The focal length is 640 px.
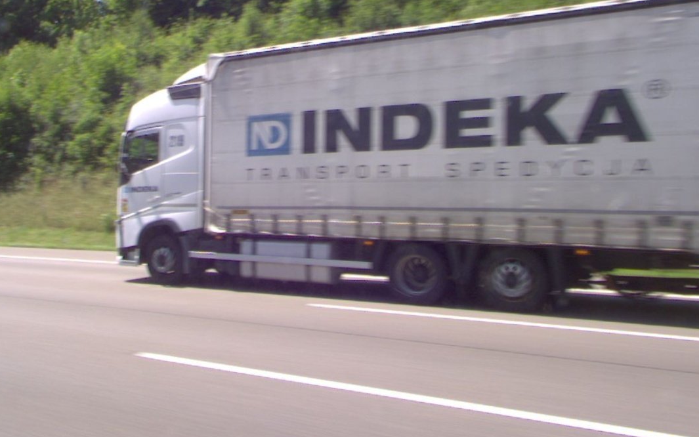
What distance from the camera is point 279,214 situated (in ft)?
35.1

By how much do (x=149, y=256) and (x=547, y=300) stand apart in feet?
23.1

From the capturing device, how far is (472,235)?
30.9ft

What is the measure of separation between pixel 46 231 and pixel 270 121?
62.6 ft

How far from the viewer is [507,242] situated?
9254 millimetres

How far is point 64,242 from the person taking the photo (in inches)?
972

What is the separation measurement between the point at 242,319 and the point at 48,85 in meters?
31.3

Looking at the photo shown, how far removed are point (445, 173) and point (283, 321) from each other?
10.3ft

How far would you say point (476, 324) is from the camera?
839 centimetres

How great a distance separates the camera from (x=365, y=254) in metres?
10.2

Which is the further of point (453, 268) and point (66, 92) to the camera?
point (66, 92)

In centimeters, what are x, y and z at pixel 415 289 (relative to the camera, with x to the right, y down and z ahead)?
(112, 121, 1166)

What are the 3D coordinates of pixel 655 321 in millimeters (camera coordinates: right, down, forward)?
(3904, 1280, 8975)

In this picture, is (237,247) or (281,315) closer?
(281,315)

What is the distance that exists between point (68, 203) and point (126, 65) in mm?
10312

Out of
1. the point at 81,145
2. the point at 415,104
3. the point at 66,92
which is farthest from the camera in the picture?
the point at 66,92

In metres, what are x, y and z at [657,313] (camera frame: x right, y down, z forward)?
(4.26, 1.27, 9.72)

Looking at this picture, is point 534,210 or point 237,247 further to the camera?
point 237,247

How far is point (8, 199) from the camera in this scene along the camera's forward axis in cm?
2960

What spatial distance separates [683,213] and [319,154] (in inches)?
196

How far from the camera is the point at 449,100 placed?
9.52m

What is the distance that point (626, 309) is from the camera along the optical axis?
9871 millimetres

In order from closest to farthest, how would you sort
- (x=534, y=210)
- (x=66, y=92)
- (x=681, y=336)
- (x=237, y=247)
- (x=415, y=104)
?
(x=681, y=336)
(x=534, y=210)
(x=415, y=104)
(x=237, y=247)
(x=66, y=92)
